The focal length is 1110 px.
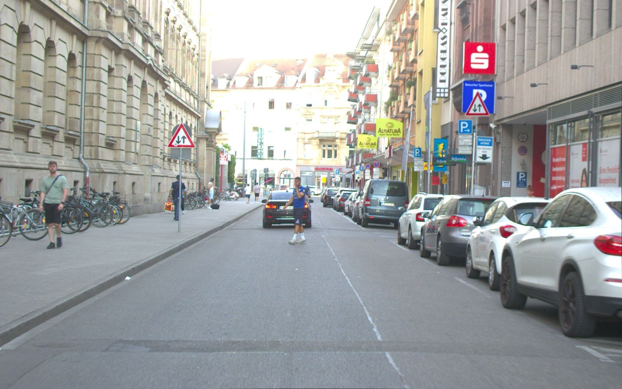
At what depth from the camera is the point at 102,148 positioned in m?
39.6

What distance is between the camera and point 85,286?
1586cm

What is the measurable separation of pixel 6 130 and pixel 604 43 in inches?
611

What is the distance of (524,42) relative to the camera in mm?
38614

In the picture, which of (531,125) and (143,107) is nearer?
(531,125)

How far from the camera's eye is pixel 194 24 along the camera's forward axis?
2996 inches

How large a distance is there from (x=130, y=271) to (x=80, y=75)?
2120 centimetres

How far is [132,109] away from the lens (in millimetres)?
43183

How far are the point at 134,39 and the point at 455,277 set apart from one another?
26255 millimetres

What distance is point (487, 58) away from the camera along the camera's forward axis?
42109 mm

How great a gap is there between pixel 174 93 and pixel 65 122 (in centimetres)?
2335

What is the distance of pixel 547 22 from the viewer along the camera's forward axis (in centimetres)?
3522

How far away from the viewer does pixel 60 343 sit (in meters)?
10.9

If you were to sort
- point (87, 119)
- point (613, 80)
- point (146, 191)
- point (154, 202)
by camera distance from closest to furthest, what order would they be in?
point (613, 80) → point (87, 119) → point (146, 191) → point (154, 202)

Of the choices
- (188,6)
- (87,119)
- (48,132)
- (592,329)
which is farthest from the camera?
(188,6)

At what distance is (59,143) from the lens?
3479 cm

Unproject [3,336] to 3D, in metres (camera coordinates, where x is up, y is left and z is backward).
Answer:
(-1.39, 2.93, -10.64)

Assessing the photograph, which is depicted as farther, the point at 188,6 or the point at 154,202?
the point at 188,6

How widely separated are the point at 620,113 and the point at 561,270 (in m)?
15.5

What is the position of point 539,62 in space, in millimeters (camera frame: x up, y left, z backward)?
(4214, -7673, -36899)

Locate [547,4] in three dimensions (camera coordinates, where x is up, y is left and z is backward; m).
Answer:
(5.87, -7.58, -35.24)

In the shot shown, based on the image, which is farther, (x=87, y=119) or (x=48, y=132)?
(x=87, y=119)

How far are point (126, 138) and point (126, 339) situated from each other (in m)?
32.3
